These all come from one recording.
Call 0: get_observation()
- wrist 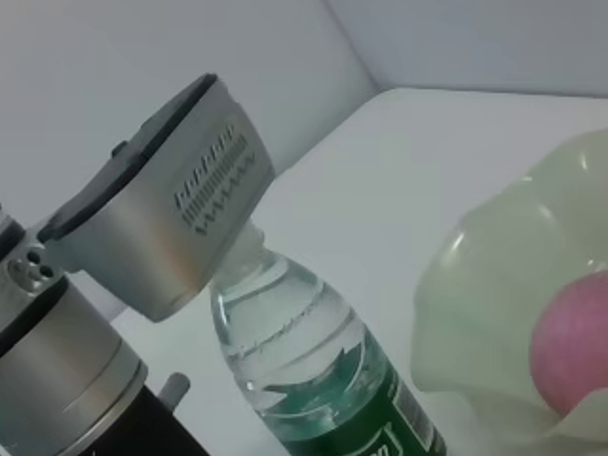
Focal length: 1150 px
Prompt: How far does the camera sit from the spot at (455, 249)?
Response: The image puts the spot at (455, 249) at a depth of 0.586 m.

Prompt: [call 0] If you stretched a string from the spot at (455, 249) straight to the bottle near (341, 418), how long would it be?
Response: The distance from the spot at (455, 249) to the bottle near (341, 418) is 0.151 m.

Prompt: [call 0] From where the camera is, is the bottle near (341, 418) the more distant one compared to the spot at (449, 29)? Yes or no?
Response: no

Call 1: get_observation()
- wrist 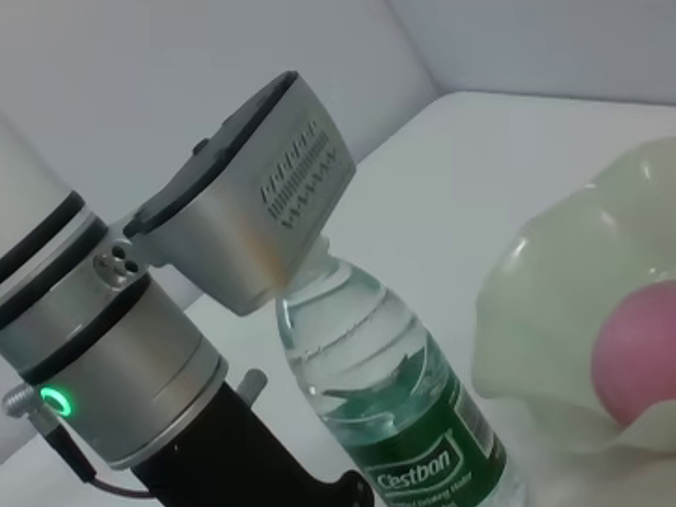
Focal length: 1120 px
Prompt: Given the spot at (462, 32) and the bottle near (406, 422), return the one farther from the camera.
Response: From the camera's viewpoint, the farther of the spot at (462, 32) and the bottle near (406, 422) is the spot at (462, 32).

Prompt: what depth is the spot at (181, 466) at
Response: The spot at (181, 466) is at a depth of 0.381 m.

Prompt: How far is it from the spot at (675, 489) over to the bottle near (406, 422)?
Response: The estimated distance from the bottle near (406, 422) to the spot at (675, 489) is 0.114 m.

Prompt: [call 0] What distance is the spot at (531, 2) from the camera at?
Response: The spot at (531, 2) lies at roughly 0.745 m from the camera.

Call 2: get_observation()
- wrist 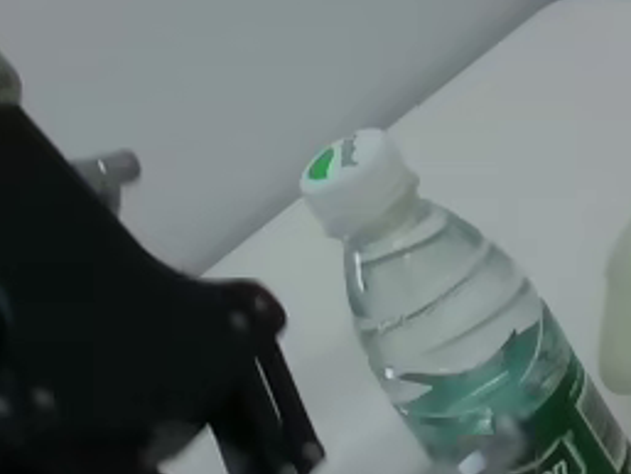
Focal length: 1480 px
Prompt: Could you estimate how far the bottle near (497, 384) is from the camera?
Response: In this image, the depth of the bottle near (497, 384) is roughly 0.464 m.

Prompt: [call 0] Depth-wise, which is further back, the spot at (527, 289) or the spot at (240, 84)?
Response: Comparing the spot at (527, 289) with the spot at (240, 84), the object at greater depth is the spot at (240, 84).

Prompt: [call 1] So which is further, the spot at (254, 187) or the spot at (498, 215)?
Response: Of the spot at (254, 187) and the spot at (498, 215), the camera is farther from the spot at (498, 215).

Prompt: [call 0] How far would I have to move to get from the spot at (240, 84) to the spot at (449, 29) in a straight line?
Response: distance from the spot at (240, 84) to the spot at (449, 29) is roughly 0.188 m

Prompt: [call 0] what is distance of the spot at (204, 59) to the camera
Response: From where the picture was taken, the spot at (204, 59) is about 0.931 m away.

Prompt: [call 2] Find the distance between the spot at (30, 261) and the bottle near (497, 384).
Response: Going straight from the spot at (30, 261) to the bottle near (497, 384) covers 0.168 m.

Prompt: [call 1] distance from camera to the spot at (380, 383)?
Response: Relative to the camera, the spot at (380, 383) sits at a depth of 0.459 m.

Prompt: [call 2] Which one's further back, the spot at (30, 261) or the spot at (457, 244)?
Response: Ranking the spot at (30, 261) and the spot at (457, 244) by depth, the farther comes out as the spot at (457, 244).

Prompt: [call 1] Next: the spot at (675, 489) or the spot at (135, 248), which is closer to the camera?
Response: Between the spot at (675, 489) and the spot at (135, 248), the one that comes first in depth is the spot at (135, 248).

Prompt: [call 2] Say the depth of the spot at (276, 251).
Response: The image puts the spot at (276, 251) at a depth of 0.888 m.

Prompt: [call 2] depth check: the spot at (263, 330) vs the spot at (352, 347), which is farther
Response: Between the spot at (263, 330) and the spot at (352, 347), the greater distance from the camera belongs to the spot at (352, 347).

